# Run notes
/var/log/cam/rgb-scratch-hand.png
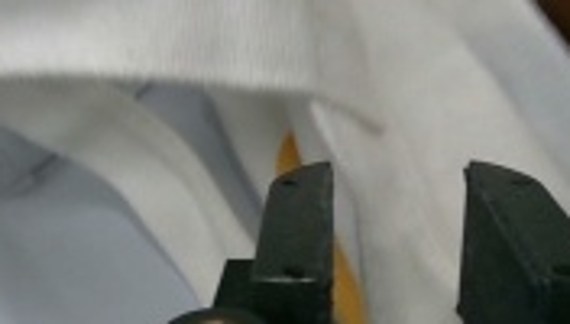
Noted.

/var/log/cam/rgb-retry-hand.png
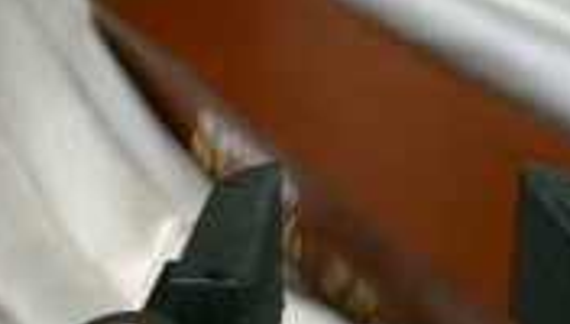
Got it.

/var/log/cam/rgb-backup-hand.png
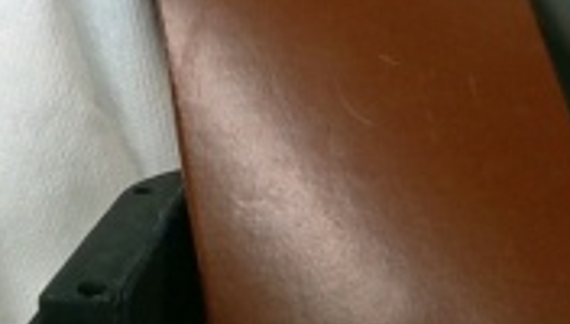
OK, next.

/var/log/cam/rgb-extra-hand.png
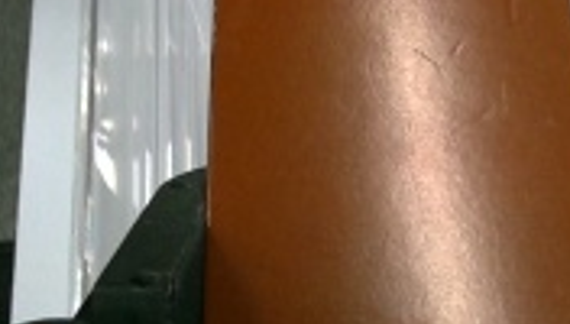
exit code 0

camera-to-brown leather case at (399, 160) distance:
3.5in
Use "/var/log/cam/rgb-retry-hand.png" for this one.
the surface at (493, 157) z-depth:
6.0in
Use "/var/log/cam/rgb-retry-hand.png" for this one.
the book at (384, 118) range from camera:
6.4in
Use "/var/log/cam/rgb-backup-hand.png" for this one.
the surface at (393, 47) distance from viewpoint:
3.4in
